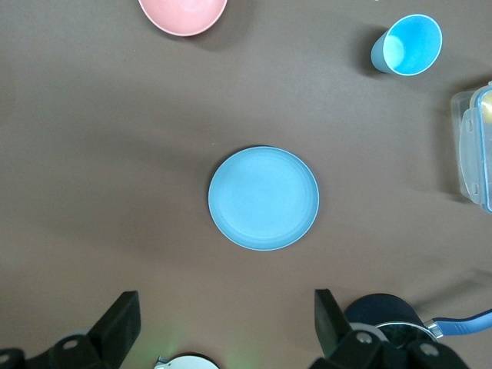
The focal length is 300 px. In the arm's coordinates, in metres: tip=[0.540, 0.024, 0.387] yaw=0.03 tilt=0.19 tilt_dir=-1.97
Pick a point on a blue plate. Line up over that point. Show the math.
Blue plate: at (263, 198)
Where the gripper would land: (256, 158)
Error right in the image ≈ 0.013 m
Error up in the image ≈ -0.075 m
Image right, in the arm's axes = (cos(yaw), sin(yaw)) = (cos(0.03), sin(0.03)) = (1.000, 0.030)
Image up, in the arm's axes = (-sin(yaw), cos(yaw)) = (-0.030, 1.000)
Move = error right * image right + error up * image up = 0.013 * (1.000, 0.030) + (-0.075) * (-0.030, 1.000) = (0.015, -0.075) m
New position = tip + move = (0.540, 0.024) + (0.015, -0.075) = (0.555, -0.051) m
Length of the move = sqrt(0.015^2 + (-0.075)^2) = 0.076 m
Already lined up (within 0.02 m)? 0.076 >= 0.02, so no
